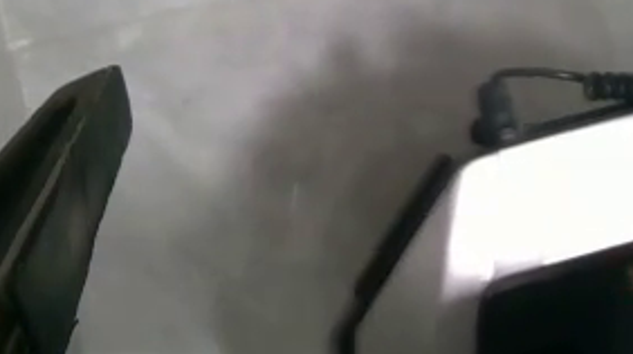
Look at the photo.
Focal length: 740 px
**Does the spot at pixel (441, 50) or the spot at pixel (584, 211) sit farther from the camera?**
spot at pixel (441, 50)

**Q: distance between the spot at pixel (304, 28) and the spot at pixel (223, 328) in cm? Roughly is fine.**
32

**distance camera the spot at pixel (223, 328)
[cm] Roughly is fine.**
77

